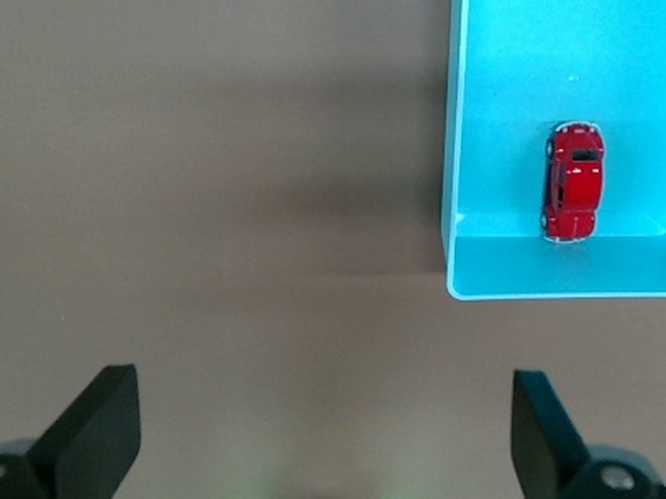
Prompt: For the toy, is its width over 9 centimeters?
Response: nope

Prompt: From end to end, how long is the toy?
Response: 10.5 centimeters

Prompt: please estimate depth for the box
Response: 48.6 centimeters

